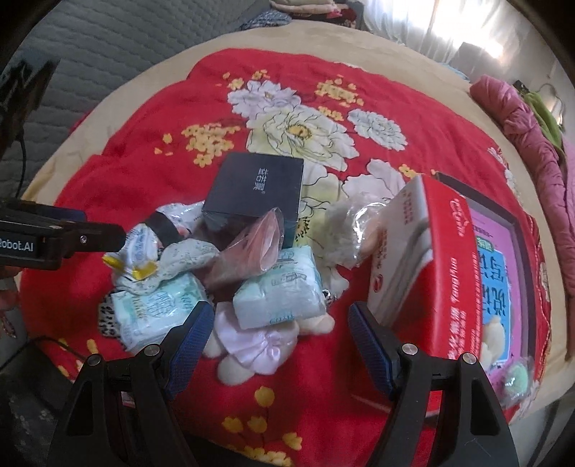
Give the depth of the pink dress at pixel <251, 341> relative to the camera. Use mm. 139mm
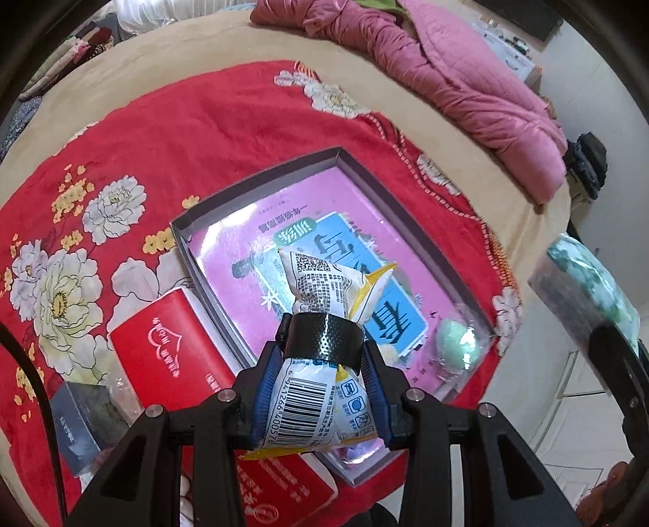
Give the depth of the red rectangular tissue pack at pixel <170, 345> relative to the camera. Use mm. 131mm
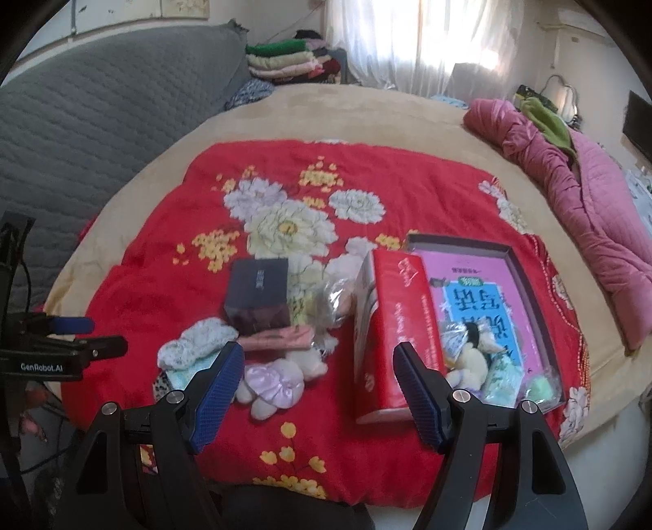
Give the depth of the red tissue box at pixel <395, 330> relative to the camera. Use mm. 222mm
